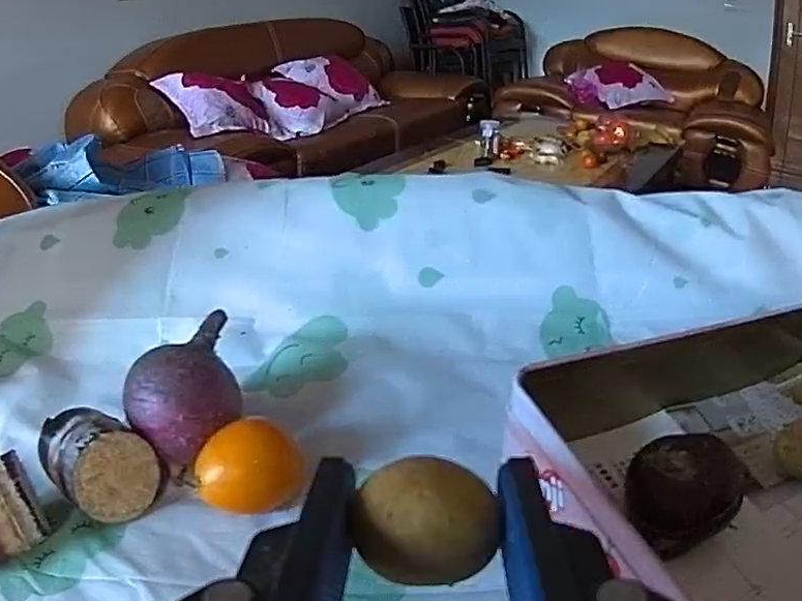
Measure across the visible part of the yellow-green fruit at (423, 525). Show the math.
Physical size: about 2.3 cm
Edge pixels: (423, 456), (423, 586)
Size in pixels = 586 - 456 = 130 px
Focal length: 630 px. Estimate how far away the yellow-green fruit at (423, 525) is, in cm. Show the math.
Distance = focal length * physical size / size in pixels = 630 * 2.3 / 130 = 11.1 cm
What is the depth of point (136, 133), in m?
2.21
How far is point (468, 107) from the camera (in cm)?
336.9
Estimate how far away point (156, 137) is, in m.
2.15
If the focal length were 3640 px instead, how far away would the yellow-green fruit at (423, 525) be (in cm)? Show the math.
Distance = focal length * physical size / size in pixels = 3640 * 2.3 / 130 = 64.4 cm
